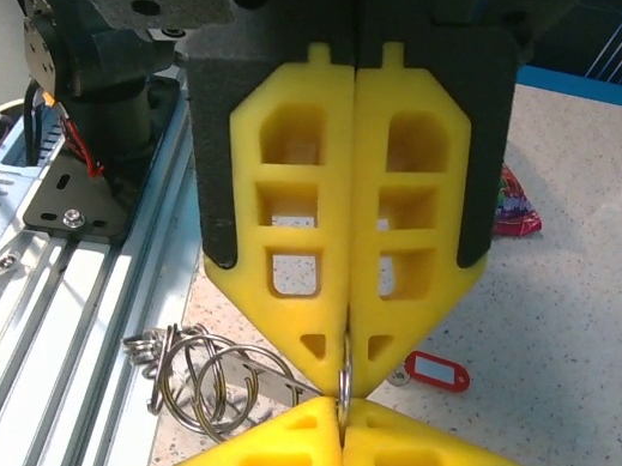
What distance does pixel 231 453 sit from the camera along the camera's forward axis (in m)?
0.07

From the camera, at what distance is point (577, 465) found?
29.8 cm

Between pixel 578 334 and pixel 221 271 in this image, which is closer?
pixel 221 271

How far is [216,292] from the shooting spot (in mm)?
338

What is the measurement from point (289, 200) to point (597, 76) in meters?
0.76

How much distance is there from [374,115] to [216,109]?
0.084 ft

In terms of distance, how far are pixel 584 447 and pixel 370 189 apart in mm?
328

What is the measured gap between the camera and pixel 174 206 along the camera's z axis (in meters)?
0.39

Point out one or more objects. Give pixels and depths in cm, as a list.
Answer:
- key [435, 373]: 32.3 cm

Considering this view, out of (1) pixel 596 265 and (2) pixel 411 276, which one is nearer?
(2) pixel 411 276

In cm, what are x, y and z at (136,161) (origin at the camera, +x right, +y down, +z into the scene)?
(-14.1, -5.8, 38.7)

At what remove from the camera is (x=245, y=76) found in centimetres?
7.6

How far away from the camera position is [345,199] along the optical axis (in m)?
0.08

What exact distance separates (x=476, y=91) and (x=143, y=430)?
0.893 feet

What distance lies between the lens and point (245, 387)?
295mm

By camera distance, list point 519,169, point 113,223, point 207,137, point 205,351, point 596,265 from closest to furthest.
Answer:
point 207,137, point 205,351, point 113,223, point 596,265, point 519,169

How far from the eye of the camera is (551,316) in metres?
0.37

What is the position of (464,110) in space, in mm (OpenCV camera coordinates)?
(26, -21, 78)
